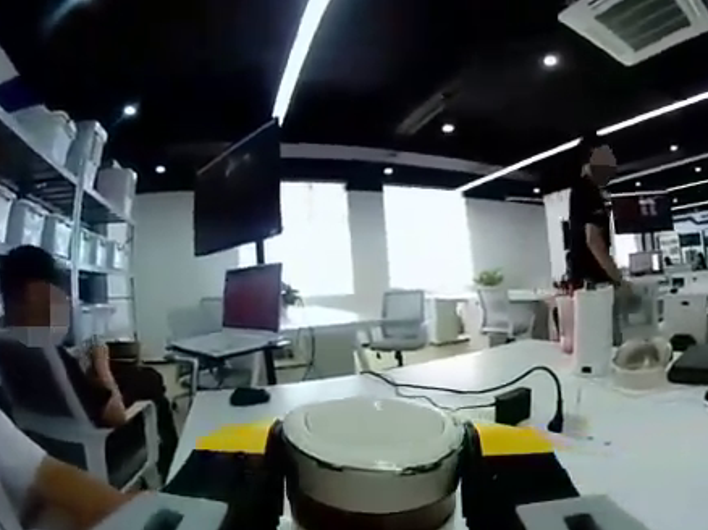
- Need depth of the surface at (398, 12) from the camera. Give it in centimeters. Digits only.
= 204.3
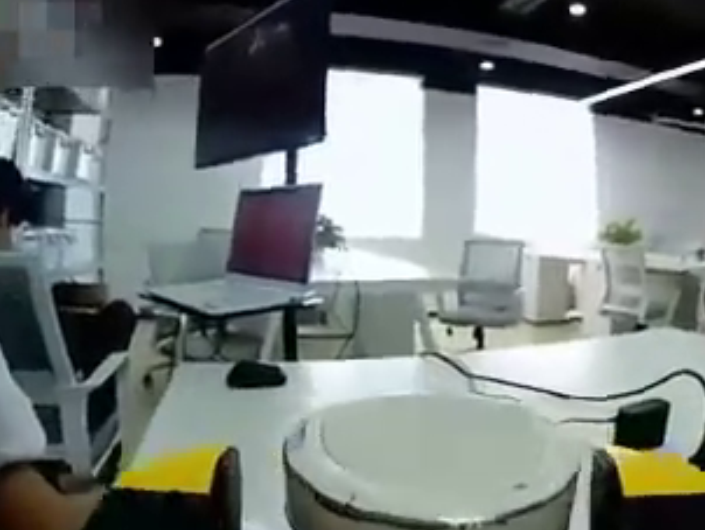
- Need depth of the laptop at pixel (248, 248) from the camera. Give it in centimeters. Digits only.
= 121.8
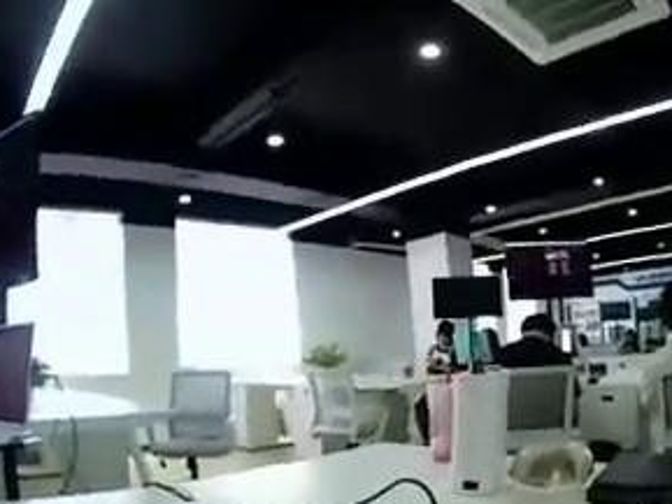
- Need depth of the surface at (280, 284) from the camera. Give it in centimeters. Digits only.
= 594.8
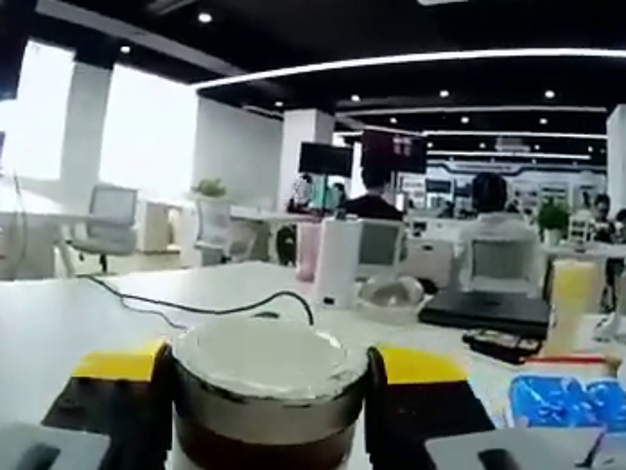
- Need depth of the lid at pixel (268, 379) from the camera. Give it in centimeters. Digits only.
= 9.2
